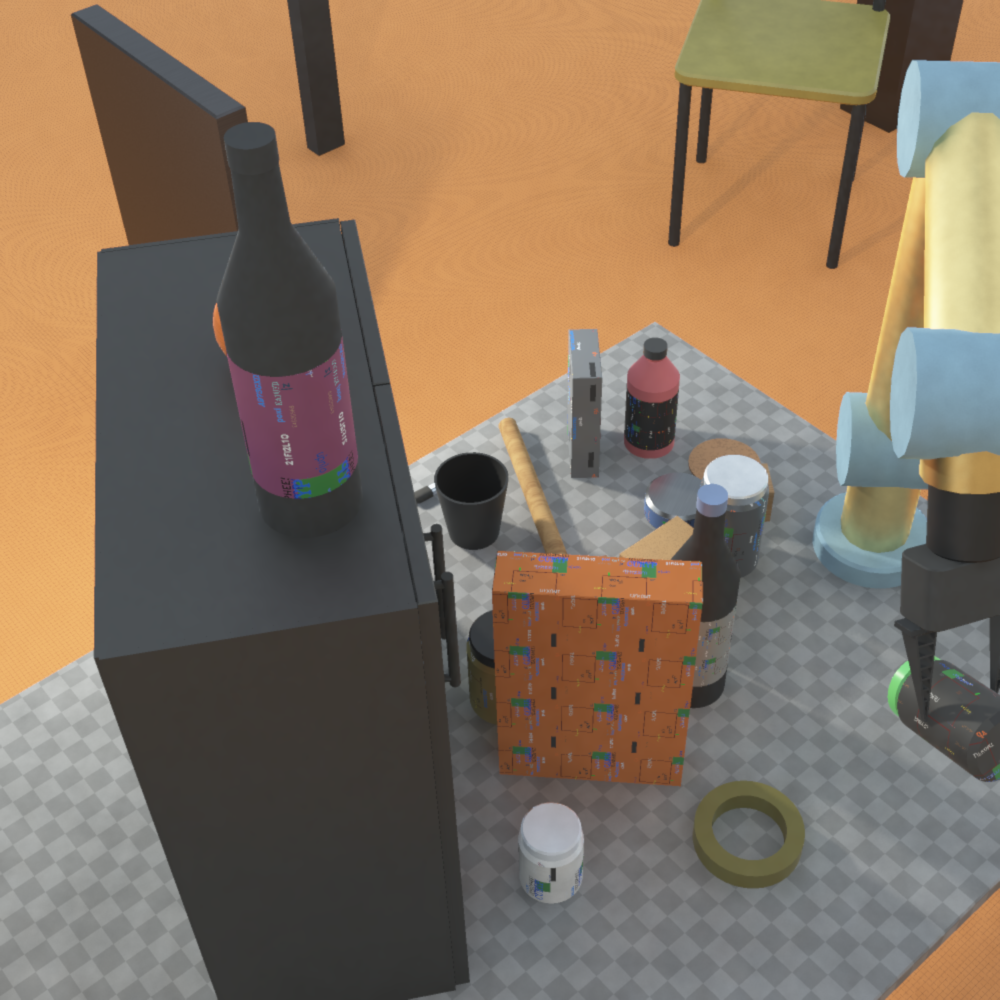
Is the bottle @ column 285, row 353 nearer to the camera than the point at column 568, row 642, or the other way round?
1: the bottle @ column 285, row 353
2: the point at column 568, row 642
1: the bottle @ column 285, row 353
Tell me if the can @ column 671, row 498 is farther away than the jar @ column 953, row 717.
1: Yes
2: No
1: Yes
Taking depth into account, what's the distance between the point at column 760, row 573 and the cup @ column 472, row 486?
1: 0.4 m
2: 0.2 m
1: 0.4 m
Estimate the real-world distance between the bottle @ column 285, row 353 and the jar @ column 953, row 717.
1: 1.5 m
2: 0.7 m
2: 0.7 m
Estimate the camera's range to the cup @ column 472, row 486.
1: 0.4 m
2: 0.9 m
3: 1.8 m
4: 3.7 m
3: 1.8 m
